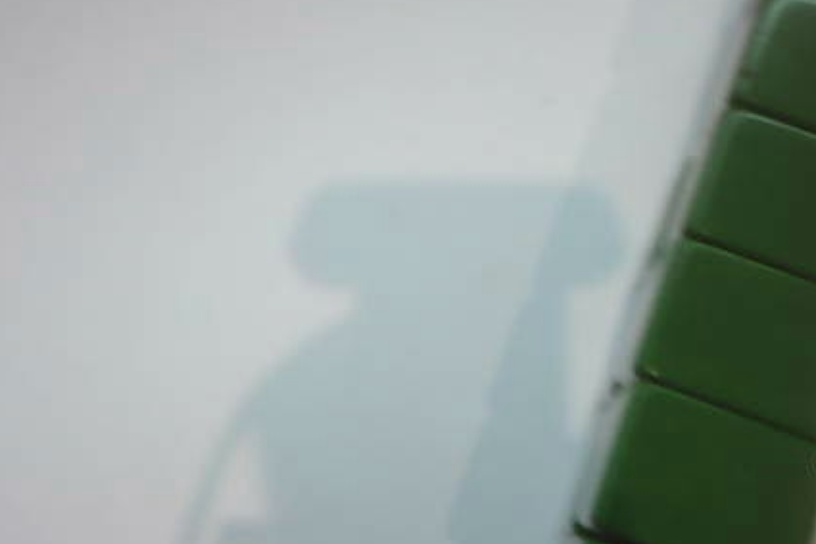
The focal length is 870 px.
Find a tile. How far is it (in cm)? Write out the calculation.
Pixel: (757, 337)
Opposite edges: (728, 408), (779, 271)
Span in the image = sqrt((779 - 728)^2 + (408 - 271)^2) = 146 px
Real span: about 3.2 cm
Depth = focal length * real span / span in the image = 870 * 3.2 / 146 = 19.1 cm
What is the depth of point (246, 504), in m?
0.22
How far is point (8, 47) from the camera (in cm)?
25.0
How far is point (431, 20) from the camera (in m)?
0.25
